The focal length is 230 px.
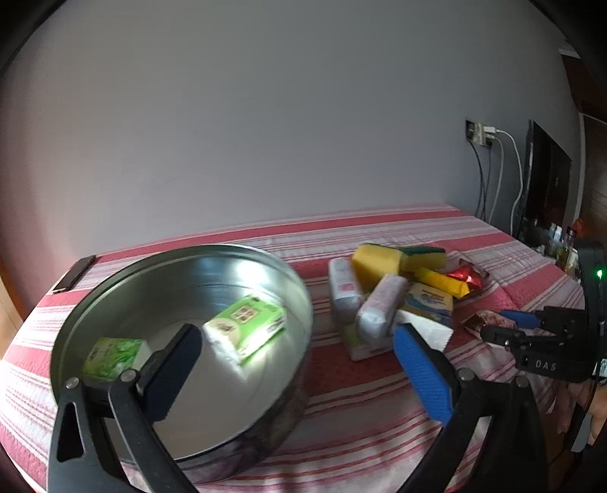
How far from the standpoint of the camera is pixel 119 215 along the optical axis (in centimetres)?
44.0

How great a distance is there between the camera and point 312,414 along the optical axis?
5.72 inches

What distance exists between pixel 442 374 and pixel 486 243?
18.40 inches

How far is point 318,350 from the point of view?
0.202 m

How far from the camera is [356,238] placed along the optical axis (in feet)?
1.341

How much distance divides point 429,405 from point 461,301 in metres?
0.231

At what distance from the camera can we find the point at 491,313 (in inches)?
8.12

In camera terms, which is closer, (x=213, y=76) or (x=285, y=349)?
(x=285, y=349)

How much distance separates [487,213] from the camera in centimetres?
62.8

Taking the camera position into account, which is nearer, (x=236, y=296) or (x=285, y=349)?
(x=285, y=349)

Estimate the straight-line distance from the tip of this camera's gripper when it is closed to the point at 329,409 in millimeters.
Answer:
83

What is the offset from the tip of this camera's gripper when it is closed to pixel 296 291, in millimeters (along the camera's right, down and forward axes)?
(0, -9, 62)

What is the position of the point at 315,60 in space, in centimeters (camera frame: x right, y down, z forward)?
(3.9, -42.8, 36.1)

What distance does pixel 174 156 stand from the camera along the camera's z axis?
41.2cm

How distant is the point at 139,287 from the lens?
239mm

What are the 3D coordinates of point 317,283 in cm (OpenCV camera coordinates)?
(2.6, 3.0, 29.7)

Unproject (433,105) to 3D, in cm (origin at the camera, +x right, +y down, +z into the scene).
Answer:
(36.7, -41.8, 44.6)

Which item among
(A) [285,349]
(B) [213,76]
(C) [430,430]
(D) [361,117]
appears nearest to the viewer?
(C) [430,430]

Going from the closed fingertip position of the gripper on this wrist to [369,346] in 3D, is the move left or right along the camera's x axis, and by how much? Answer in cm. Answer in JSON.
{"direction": "right", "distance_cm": 5.7}

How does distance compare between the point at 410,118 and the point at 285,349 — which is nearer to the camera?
the point at 285,349

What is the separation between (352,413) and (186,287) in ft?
0.748

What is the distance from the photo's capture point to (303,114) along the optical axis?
0.424m

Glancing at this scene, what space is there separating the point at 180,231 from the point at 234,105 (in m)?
0.308

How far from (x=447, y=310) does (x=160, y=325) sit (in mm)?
308

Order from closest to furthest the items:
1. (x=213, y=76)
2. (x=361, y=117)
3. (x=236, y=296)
1. (x=236, y=296)
2. (x=213, y=76)
3. (x=361, y=117)

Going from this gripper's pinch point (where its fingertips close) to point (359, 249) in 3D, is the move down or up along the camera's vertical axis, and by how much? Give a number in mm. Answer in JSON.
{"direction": "up", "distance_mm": 46}

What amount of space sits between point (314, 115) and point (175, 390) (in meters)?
0.514
